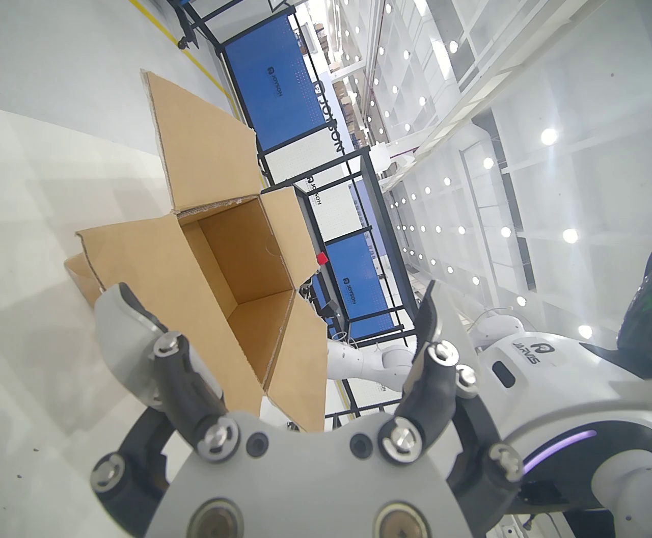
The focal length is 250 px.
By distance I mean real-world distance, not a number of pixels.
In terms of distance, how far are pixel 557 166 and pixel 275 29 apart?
4531 mm

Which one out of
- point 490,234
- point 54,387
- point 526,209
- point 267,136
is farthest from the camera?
point 490,234

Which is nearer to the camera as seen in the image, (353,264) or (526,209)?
(353,264)

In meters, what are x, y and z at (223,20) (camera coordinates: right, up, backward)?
(-1.086, 3.106, -2.762)

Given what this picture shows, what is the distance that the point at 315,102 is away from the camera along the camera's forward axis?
3.05 metres

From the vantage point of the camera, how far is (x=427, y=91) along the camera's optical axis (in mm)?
4611

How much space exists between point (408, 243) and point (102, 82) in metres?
6.83

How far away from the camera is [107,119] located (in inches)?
44.83

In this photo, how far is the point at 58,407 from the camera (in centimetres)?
20.5

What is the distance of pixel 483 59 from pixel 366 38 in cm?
229.8

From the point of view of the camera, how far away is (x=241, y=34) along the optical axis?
2968mm

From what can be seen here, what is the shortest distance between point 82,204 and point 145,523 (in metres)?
0.38

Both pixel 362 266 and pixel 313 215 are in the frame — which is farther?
pixel 362 266

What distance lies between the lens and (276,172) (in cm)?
332.3

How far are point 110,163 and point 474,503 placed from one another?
1.687ft

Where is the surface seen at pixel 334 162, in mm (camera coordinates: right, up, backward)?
(95, 454, -996)

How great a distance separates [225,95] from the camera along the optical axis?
2988mm

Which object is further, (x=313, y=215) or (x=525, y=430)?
(x=313, y=215)

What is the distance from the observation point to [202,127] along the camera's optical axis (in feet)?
0.88

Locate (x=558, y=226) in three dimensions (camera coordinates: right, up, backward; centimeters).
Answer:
(401.2, 75.2, -371.1)

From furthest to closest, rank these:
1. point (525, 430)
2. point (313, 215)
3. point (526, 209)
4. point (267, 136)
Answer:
point (526, 209), point (267, 136), point (313, 215), point (525, 430)

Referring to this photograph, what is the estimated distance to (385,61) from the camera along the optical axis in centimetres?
500.6

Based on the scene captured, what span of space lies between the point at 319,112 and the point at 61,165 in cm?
341.8
